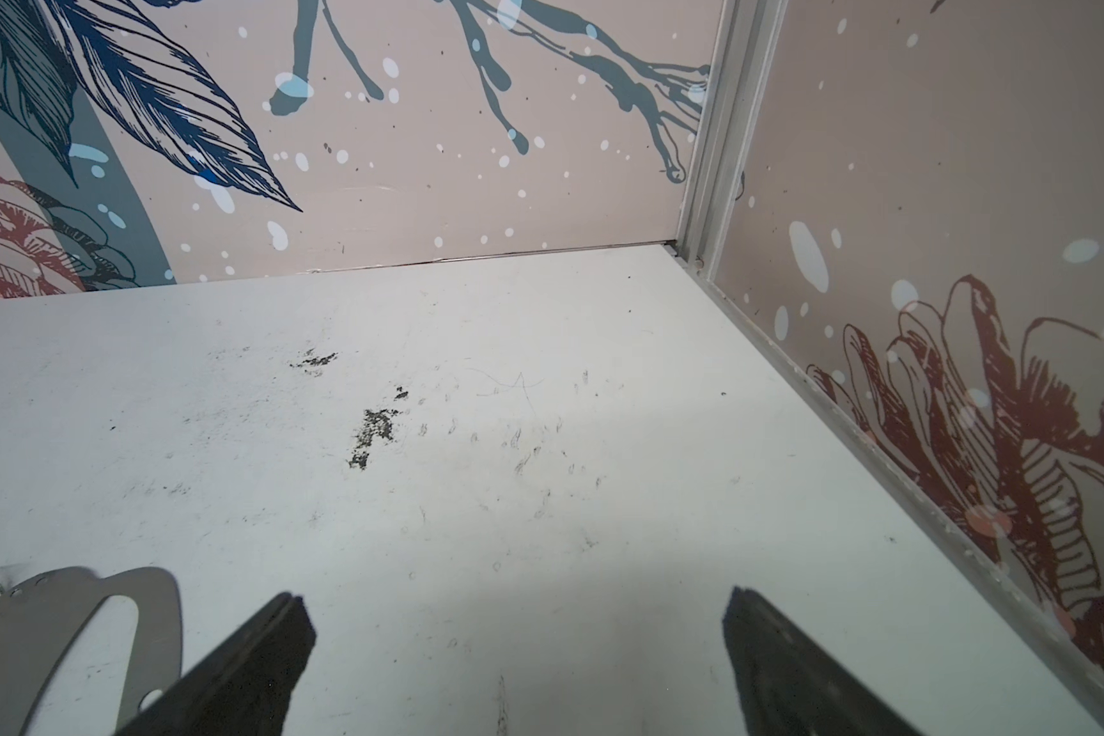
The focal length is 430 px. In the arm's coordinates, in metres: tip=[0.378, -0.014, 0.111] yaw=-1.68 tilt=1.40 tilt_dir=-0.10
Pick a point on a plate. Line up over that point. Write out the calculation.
Plate: at (18, 647)
Spot straight below the gripper: below the image
Offset right in the image ≈ -0.214 m
Offset up in the image ≈ 0.032 m
Image right, in the arm's axes = (cos(yaw), sin(yaw)) = (cos(-1.68), sin(-1.68)) = (-0.109, -0.994)
Image up, in the arm's axes = (-sin(yaw), cos(yaw)) = (0.994, -0.109)
Move = offset right × image right + offset up × image up = -0.214 × (-0.109, -0.994) + 0.032 × (0.994, -0.109) = (0.055, 0.209) m
Target = tip + move = (0.378, -0.014) + (0.055, 0.209) = (0.433, 0.195) m
Distance to move = √(0.055² + 0.209²) = 0.216 m
Lined up before moving (within 0.02 m)? 0.216 ≥ 0.02, so no
